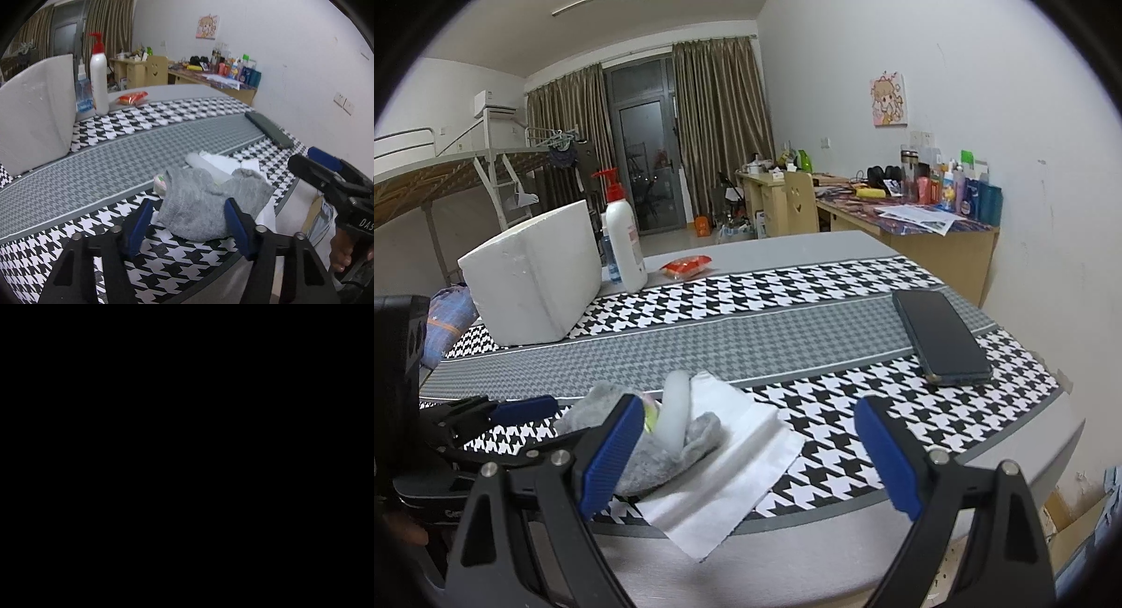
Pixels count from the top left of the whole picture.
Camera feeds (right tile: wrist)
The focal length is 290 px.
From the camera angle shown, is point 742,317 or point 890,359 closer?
point 890,359

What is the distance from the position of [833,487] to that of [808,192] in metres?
1.062

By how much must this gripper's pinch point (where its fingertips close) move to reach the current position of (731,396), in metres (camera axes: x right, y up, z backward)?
(-0.015, -0.027, -0.097)

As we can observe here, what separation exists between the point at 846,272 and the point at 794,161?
2652mm

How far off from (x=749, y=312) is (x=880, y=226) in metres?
0.496

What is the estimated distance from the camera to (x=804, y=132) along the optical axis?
2.233m

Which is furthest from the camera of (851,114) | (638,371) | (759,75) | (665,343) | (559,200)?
(559,200)

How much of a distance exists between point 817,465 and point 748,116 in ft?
13.101

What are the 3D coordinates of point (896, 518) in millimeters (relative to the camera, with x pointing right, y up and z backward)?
(90, -121, -125)

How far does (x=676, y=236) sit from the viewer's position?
3.541 m

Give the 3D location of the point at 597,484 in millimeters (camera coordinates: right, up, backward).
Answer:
(-45, -49, -66)

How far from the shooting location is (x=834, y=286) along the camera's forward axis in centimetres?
38.2

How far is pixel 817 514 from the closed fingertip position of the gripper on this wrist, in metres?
0.091

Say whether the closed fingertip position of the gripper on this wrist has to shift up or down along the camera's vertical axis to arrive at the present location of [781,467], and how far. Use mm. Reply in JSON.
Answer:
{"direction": "down", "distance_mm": 62}

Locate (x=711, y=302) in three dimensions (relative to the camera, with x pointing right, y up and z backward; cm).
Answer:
(-4.9, 2.0, -37.3)

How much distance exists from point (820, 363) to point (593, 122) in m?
4.136

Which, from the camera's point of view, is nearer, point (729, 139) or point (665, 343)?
point (665, 343)

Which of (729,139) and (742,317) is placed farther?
(729,139)

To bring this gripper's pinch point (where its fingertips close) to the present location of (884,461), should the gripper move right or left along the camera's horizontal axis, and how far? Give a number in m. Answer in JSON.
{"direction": "right", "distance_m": 0.045}

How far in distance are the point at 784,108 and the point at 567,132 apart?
2681 millimetres

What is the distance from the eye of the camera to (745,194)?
286.7 cm

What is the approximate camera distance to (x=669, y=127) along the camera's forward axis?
3.132 m

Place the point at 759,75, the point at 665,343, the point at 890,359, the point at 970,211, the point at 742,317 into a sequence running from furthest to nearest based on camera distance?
the point at 759,75 → the point at 970,211 → the point at 742,317 → the point at 665,343 → the point at 890,359

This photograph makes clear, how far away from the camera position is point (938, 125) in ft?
2.630

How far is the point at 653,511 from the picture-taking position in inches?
5.20

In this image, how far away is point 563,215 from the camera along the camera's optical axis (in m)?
0.327

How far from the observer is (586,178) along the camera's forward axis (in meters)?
2.812
